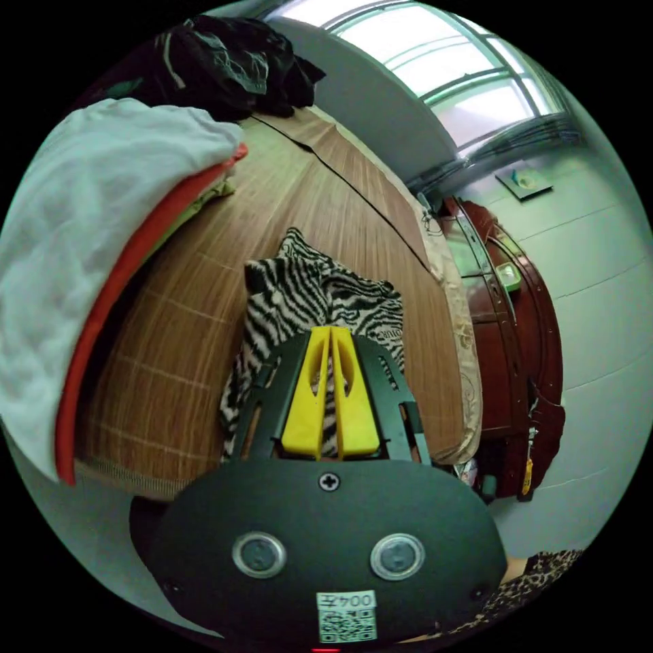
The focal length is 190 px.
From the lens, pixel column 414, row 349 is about 64.3 centimeters away.
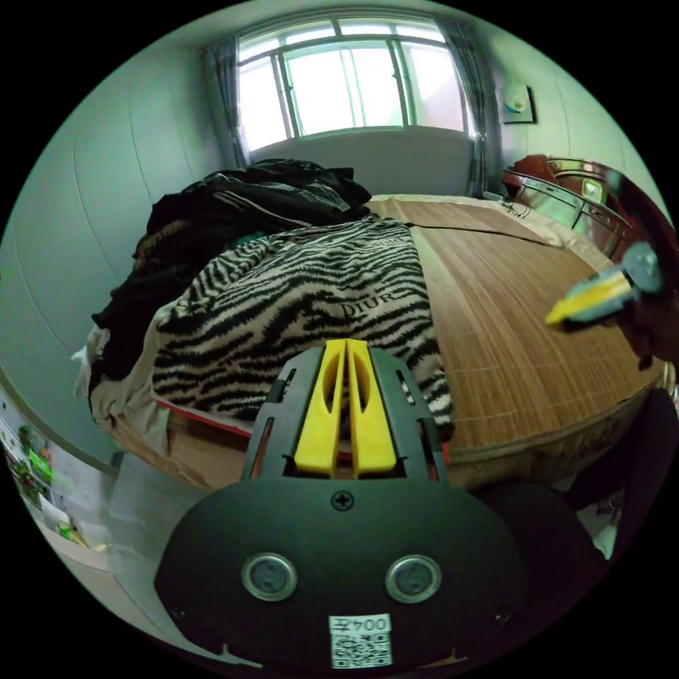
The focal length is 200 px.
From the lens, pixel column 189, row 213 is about 53.7 centimeters away.
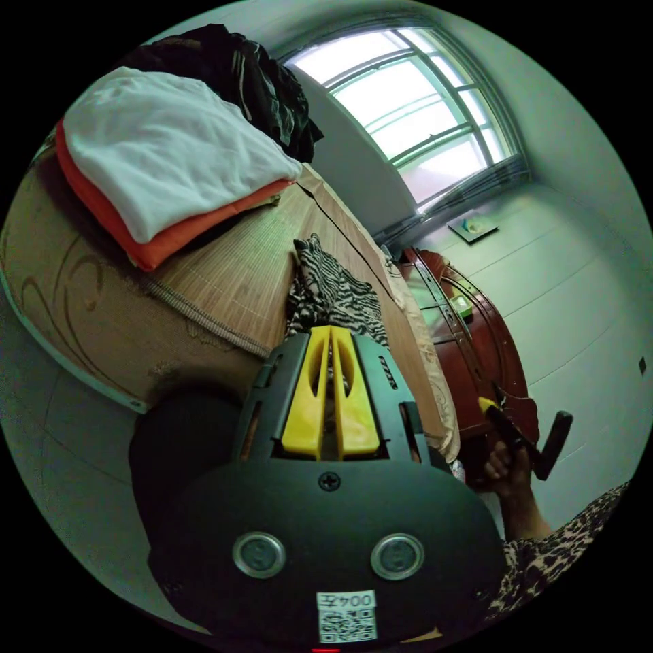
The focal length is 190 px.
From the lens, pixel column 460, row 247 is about 225.5 centimeters away.
